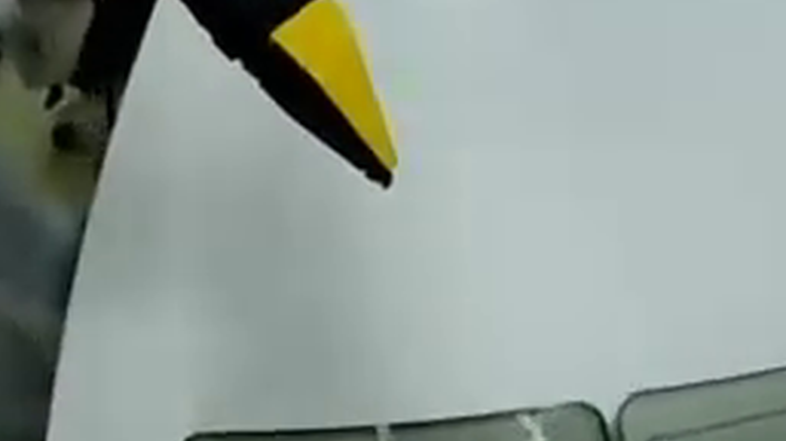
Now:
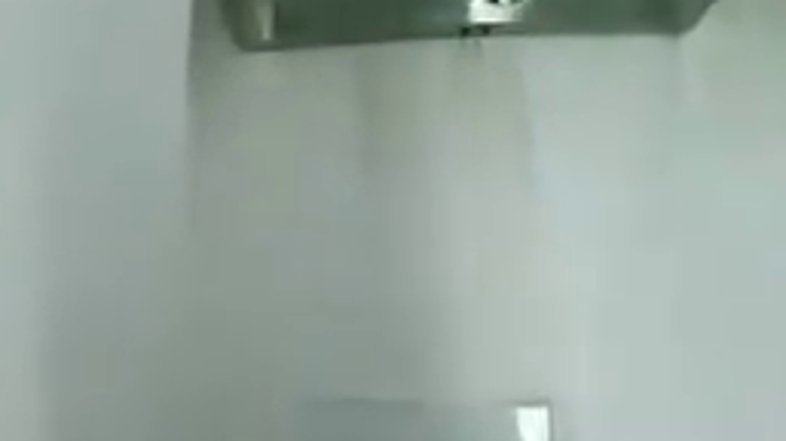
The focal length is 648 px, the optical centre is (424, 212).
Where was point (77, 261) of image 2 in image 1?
out of view
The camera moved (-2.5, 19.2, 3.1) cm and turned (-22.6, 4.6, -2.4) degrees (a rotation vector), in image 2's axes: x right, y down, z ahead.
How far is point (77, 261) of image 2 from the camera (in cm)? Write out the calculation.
Match in image 1: out of view, so can't triangulate
Depth by eye ≈ 13.3 cm
